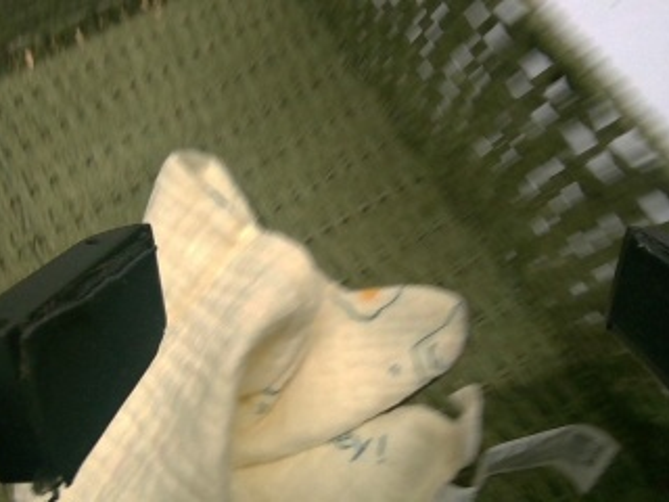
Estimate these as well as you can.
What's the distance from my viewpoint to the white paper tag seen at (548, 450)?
Approx. 19.0 cm.

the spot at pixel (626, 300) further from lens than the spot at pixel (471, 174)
No.

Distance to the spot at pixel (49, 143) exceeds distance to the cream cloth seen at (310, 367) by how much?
Approx. 4.6 cm.

